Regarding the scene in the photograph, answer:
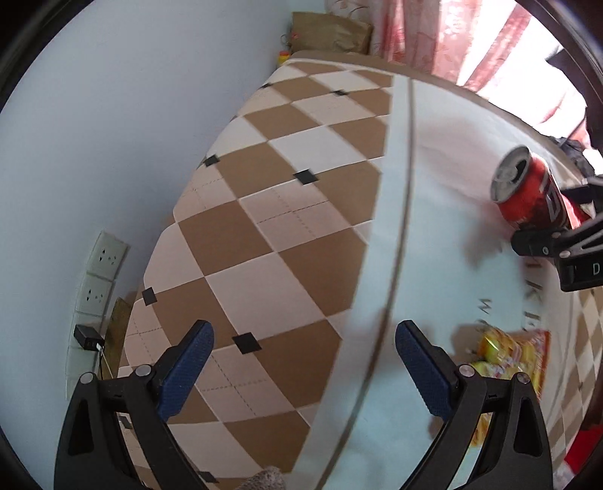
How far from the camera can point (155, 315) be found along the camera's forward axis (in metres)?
0.13

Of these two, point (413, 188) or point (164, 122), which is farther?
point (164, 122)

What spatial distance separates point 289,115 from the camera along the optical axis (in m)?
0.18

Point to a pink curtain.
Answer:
(452, 38)

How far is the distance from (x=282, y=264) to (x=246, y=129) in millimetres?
126

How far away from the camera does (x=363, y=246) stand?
13.5 cm

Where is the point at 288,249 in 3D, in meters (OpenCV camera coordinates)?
(-0.009, -0.003, 0.138)

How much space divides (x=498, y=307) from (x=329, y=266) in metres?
0.12

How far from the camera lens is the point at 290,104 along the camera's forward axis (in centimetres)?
18.1

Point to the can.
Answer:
(534, 196)

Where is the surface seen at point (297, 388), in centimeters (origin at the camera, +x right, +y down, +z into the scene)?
(-0.3, 7.4, 11.4)

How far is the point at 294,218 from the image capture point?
0.14 metres

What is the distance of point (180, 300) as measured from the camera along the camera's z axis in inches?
5.28

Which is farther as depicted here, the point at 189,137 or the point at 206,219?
the point at 189,137

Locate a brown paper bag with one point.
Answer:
[332,34]

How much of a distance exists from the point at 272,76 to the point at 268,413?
1.008 ft

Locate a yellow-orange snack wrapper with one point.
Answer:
(508,357)

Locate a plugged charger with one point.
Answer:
(88, 337)

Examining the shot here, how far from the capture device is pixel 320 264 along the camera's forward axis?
0.440ft

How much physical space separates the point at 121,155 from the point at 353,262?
0.45 metres

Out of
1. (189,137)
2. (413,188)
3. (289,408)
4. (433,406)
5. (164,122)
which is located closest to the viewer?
(433,406)

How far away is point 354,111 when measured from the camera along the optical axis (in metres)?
0.17
